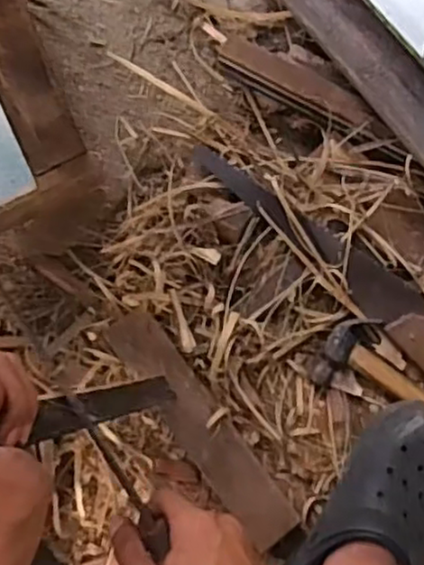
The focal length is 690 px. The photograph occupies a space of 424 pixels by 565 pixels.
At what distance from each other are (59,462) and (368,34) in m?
0.578

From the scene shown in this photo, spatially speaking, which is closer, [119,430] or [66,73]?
[119,430]

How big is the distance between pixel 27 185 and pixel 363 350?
40.0cm

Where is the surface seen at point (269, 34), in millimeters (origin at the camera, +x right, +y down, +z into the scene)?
(70, -303, 815)

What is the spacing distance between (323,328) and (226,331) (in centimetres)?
10.8

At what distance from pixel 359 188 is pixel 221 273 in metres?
0.180

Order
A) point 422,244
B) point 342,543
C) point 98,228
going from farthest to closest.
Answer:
point 98,228
point 422,244
point 342,543

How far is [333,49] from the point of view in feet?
2.419

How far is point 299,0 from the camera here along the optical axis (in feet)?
2.505

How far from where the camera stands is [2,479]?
0.340 metres

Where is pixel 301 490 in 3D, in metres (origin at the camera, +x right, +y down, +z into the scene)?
(0.096, 0.220, 0.757)

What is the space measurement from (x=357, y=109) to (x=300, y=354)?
0.278 meters

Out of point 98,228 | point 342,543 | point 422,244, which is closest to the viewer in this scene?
point 342,543

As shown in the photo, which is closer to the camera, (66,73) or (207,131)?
(207,131)

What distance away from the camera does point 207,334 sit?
0.778 meters

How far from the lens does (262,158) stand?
774 millimetres

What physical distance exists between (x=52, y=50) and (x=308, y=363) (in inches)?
19.91

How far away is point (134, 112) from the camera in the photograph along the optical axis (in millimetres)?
839

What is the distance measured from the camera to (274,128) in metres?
0.834

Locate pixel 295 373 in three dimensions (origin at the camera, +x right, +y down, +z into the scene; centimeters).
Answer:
(9.3, 9.9, 77.9)

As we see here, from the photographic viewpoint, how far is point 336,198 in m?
0.746

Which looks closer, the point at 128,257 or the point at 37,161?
the point at 37,161

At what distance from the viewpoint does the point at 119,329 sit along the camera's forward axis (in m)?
0.784
